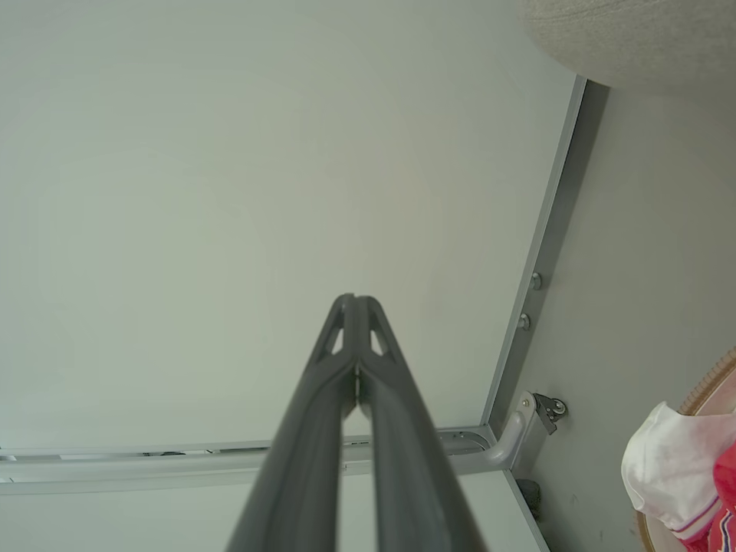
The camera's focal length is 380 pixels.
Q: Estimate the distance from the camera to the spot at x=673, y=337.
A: 535mm
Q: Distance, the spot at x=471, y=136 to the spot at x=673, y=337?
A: 415mm
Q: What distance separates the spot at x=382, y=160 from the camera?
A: 627mm
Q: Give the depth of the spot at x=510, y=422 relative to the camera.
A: 799mm
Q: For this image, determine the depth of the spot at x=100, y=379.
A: 748mm
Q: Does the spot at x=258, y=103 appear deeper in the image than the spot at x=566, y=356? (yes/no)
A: no
